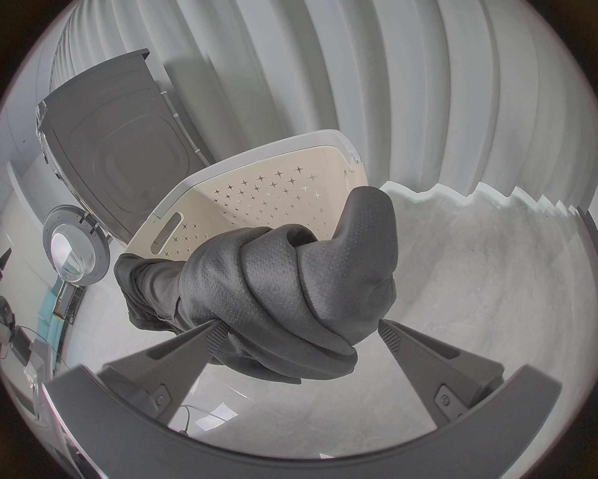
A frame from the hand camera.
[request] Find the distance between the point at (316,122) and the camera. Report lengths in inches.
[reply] That's 17.9in.
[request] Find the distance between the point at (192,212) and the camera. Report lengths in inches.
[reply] That's 13.6in.
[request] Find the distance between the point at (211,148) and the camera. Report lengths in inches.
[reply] That's 23.0in.
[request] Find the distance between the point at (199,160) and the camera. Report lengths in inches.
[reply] That's 20.1in.
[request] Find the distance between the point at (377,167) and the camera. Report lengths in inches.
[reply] That's 20.8in.
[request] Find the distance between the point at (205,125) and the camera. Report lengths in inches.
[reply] That's 20.4in.
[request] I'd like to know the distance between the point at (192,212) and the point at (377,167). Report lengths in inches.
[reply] approx 24.0in
